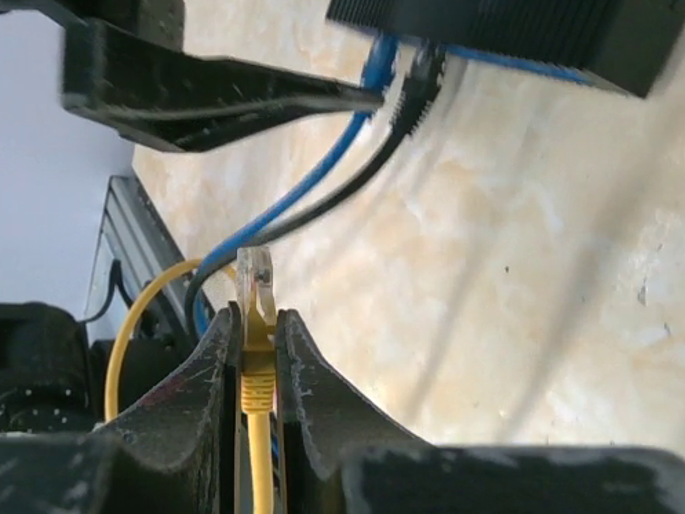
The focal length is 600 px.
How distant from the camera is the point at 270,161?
36.6cm

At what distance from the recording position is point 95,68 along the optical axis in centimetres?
13.3

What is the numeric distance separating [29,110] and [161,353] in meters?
0.339

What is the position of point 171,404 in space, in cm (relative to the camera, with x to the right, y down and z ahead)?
(-2.5, 2.1, 8.5)

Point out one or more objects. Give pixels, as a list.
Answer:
- thin blue cable (323,170)
- clear-tipped yellow cable plug (254,280)
- thin black cable (356,188)

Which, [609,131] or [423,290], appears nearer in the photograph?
[609,131]

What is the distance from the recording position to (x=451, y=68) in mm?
246

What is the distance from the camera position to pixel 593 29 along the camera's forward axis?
6.52 inches

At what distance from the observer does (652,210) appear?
0.180m

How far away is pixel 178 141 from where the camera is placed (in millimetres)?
212

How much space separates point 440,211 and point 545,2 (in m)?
0.092

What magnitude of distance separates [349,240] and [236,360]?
0.190 meters

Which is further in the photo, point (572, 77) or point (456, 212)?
point (456, 212)

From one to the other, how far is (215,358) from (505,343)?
141 millimetres

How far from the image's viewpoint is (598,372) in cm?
19.2

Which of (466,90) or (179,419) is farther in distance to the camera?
(466,90)

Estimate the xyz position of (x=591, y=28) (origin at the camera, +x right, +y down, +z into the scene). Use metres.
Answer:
(0.067, -0.062, 0.166)

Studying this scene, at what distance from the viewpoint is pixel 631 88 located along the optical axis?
0.574 ft
